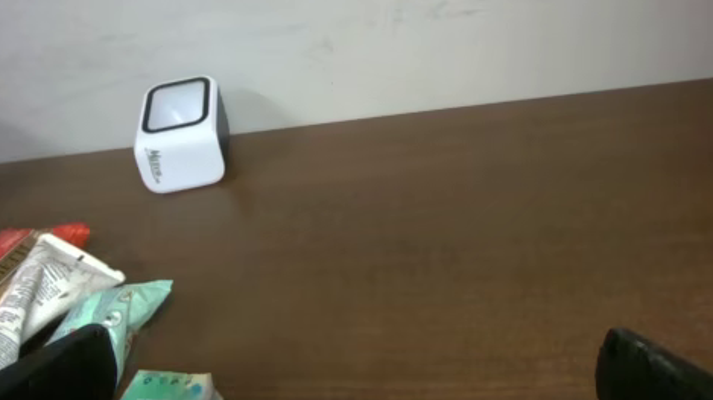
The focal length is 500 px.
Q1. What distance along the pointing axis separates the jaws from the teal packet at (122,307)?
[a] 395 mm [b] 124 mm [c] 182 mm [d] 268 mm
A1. [c] 182 mm

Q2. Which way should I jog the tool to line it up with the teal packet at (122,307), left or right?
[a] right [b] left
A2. [b] left

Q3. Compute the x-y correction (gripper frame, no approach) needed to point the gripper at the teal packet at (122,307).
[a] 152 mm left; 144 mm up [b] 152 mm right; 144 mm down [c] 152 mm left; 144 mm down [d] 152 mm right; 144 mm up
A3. [c] 152 mm left; 144 mm down

